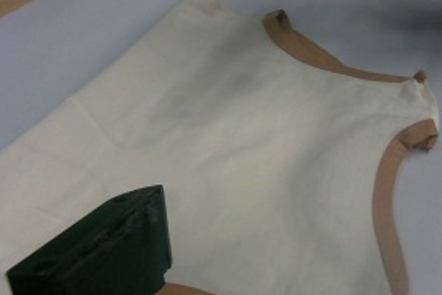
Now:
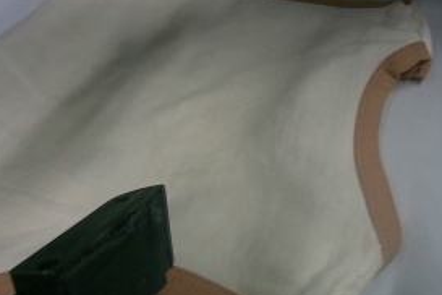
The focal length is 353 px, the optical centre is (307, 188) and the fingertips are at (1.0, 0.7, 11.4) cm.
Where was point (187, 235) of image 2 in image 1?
[236, 274]
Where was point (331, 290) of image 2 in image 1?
out of view
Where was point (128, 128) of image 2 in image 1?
[184, 177]
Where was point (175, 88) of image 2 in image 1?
[221, 144]
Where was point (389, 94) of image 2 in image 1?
[402, 162]
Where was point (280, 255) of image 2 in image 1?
out of view
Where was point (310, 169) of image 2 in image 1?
[337, 225]
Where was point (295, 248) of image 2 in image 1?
[324, 292]
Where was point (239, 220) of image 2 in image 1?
[278, 264]
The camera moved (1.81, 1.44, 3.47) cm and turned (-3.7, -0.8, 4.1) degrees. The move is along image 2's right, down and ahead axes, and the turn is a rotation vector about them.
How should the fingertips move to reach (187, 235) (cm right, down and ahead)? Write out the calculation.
Match in image 1: (236, 274)
Lens distortion: small
Corrected for the turn = (236, 274) rotated by (3.7, 0.8, -4.1) degrees = (247, 255)
Disparity in x = 247 − 187 = 60 px
Pixels from centre = 247 − 307 = -60 px
Depth = (focal length × move right − pixels from centre × move ahead) / disparity = (353 × 1.81 − (-60) × 3.47) / 60 = (638.93 − (-208.2)) / 60 = 847.13 / 60 = 14.1 cm
Right of the camera = (x − centre x) × depth / focal length = (187 − 307) × 14.1 / 353 = -4.8 cm
Down from the camera = (y − centre y) × depth / focal length = (235 − 188) × 14.1 / 353 = 1.9 cm
From the fingertips = (right, down, depth) − fingertips = (-4.8, 1.9, 14.1) − (1.0, 0.7, 11.4) = (-5.8, 1.2, 2.7) cm
If I closed now, would that point be between the fingertips? no
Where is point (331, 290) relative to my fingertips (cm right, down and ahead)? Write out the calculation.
Match in image 1: out of view, so can't triangulate
Depth ≈ 12.8 cm
Right of the camera = (x − centre x) × depth / focal length = (331 − 307) × 12.8 / 353 = 0.9 cm
Down from the camera = (y − centre y) × depth / focal length = (290 − 188) × 12.8 / 353 = 3.7 cm
From the fingertips = (right, down, depth) − fingertips = (0.9, 3.7, 12.8) − (1.0, 0.7, 11.4) = (-0.1, 3.0, 1.4) cm
If I closed now, would that point be between the fingertips? no
